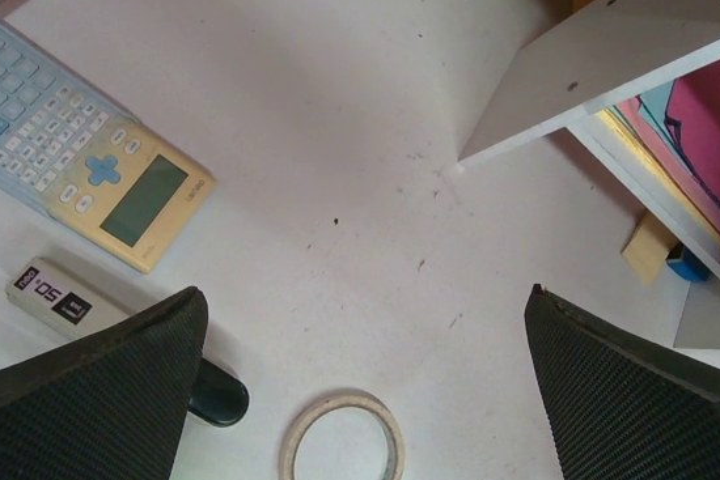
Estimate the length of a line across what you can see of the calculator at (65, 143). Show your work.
Actual size ≈ 8.1 cm
Edge pixels: (24, 202), (101, 93)
Apparent size = sqrt((101 - 24)^2 + (202 - 93)^2) = 133 px
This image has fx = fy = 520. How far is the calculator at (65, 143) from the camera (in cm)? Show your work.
Distance = focal length * actual size / apparent size = 520 * 8.1 / 133 = 31.7 cm
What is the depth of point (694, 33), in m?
0.280
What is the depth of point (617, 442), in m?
0.094
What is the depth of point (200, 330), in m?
0.145
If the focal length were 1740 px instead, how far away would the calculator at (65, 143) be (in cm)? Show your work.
Distance = focal length * actual size / apparent size = 1740 * 8.1 / 133 = 106.0 cm
